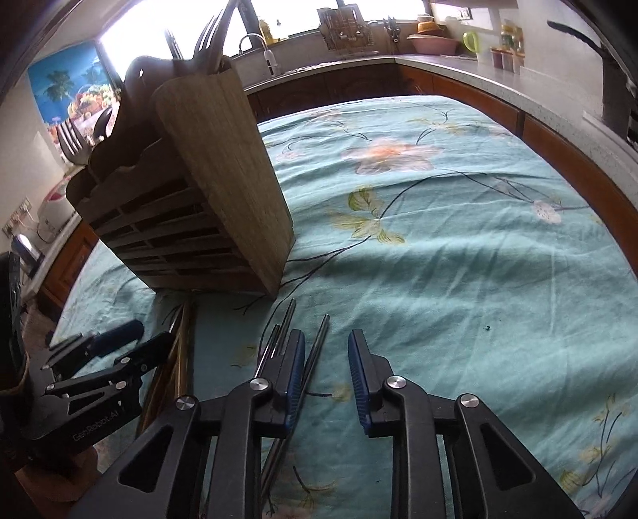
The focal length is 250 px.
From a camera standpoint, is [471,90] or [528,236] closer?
[528,236]

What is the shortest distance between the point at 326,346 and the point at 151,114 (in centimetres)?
13.7

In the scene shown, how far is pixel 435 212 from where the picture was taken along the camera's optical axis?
0.165 metres

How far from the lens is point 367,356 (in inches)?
3.77

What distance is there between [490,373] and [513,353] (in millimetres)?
18

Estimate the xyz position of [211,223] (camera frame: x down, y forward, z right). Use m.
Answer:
(-0.024, 0.109, -0.055)

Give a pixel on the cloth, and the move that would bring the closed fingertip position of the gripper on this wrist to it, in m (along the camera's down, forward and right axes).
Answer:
[459,260], offset (-0.045, 0.006, 0.082)

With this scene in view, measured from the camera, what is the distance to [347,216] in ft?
0.604

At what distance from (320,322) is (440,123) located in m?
0.314

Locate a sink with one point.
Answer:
[263,52]

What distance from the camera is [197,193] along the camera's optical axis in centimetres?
9.4

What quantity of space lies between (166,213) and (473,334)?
17.2cm

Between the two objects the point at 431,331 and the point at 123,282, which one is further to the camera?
the point at 123,282

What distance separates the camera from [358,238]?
0.548 ft

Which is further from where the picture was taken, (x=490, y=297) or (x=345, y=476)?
(x=490, y=297)

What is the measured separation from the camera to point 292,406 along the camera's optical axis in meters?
0.076

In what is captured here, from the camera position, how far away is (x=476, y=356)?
0.101 meters

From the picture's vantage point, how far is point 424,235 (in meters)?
0.155

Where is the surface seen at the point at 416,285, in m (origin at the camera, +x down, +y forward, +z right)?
(0.007, 0.135, 0.053)
